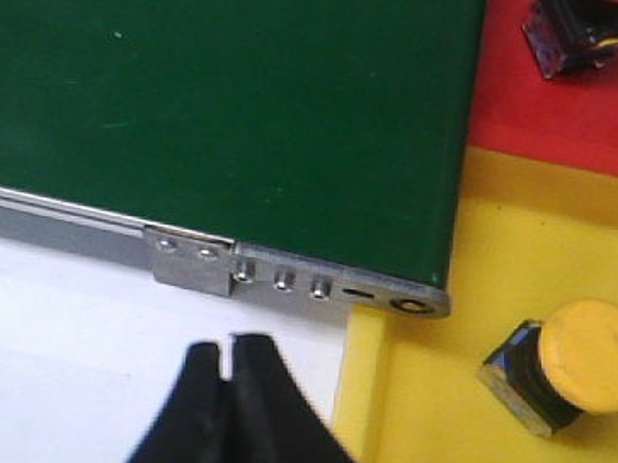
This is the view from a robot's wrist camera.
Q: For alignment with the yellow tray at (433, 385), would you move the gripper left or right? Answer in a sentence.
A: It's right for the yellow tray at (433, 385).
Q: Distance from the jaw tips to the red tray at (569, 145) along the approach axis (millimetres)? Tell me briefly.
A: 241 mm ahead.
Q: Along the gripper's pointing direction, would the yellow tray at (433, 385) lie beyond a 100 mm advance? Return a boolean.
A: true
Q: Should the hand be moved left or right to match up with the red tray at (569, 145)? Tell me briefly.
A: Going by the photo, right.
